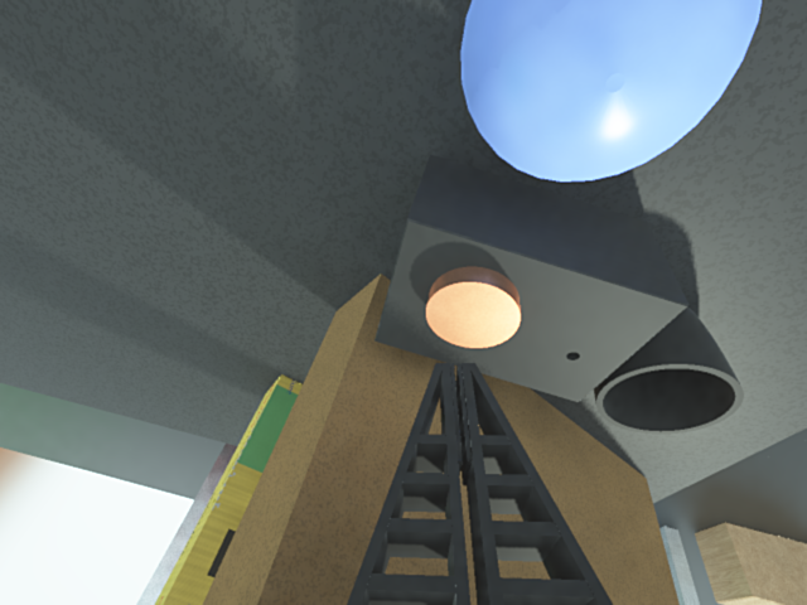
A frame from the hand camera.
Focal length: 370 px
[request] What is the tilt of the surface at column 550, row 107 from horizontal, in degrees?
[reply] roughly 23°
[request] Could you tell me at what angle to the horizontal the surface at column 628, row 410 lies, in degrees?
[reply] roughly 89°
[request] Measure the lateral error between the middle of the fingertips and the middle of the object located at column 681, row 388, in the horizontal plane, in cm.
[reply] roughly 9.6 centimeters
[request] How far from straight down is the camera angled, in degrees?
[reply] roughly 45°
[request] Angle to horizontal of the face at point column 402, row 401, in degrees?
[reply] roughly 90°
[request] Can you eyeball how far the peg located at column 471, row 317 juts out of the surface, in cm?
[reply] roughly 0.7 centimeters
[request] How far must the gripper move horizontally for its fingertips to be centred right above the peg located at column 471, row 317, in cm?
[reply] roughly 0.3 centimeters
